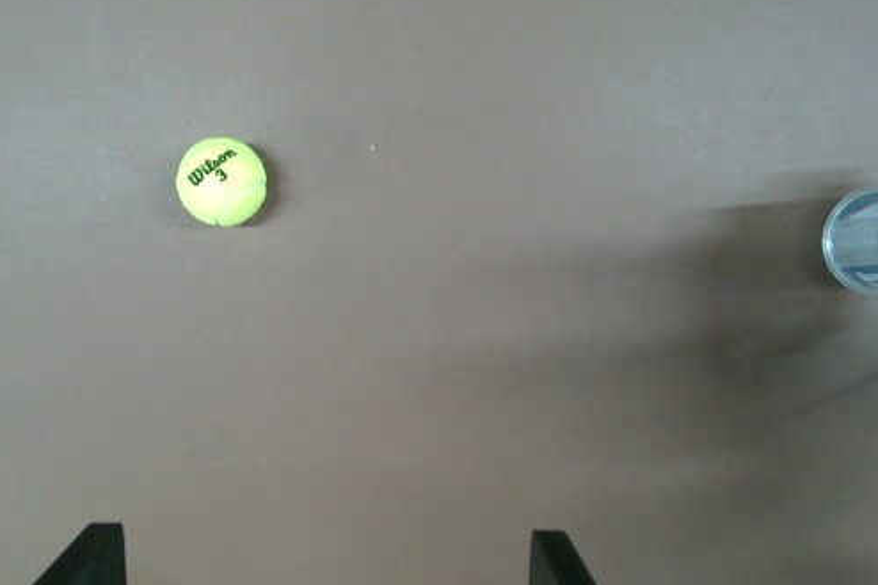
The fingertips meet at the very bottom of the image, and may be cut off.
How distant is the tennis ball near column 221, row 176 from the gripper fingertips?
1: 0.40 meters
2: 0.14 meters
3: 0.24 meters
4: 0.67 meters
1
